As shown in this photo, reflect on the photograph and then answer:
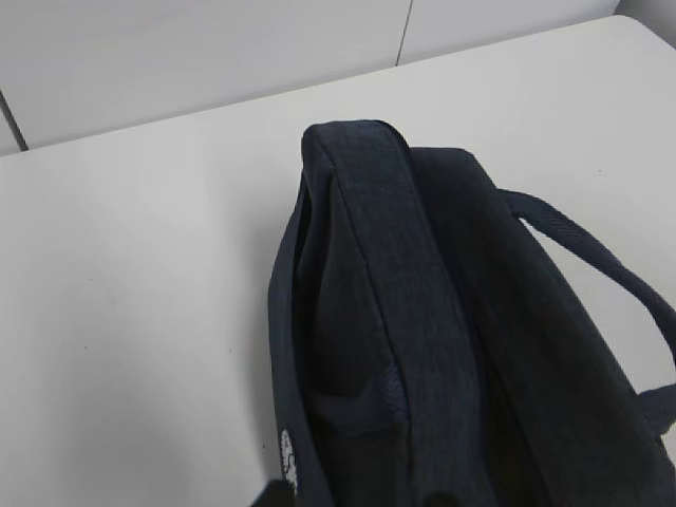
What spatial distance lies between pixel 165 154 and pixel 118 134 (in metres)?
0.050

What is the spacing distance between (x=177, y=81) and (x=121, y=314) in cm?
22.5

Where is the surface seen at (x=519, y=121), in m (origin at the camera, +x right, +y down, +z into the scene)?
(0.194, -0.123, 0.559)

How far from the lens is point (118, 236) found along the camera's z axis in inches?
17.22

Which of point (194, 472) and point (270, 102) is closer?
point (194, 472)

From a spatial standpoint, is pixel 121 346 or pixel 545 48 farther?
pixel 545 48

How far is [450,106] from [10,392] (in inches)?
18.65

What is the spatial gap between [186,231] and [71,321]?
0.363 ft

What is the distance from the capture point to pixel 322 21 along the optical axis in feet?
1.693

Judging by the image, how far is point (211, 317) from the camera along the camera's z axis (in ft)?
1.334

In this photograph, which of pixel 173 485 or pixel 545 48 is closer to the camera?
pixel 173 485

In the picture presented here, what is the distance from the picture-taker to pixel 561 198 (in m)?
0.508

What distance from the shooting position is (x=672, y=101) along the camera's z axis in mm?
599

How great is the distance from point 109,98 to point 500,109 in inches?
15.51

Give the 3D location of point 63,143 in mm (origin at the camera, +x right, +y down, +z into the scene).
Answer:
(-251, -86, 480)

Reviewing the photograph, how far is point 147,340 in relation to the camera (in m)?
0.393

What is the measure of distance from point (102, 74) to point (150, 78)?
0.041 metres

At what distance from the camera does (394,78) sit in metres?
0.579

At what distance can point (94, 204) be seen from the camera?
0.452m

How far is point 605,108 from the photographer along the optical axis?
22.93 inches

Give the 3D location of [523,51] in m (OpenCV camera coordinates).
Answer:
(0.221, -0.221, 0.623)
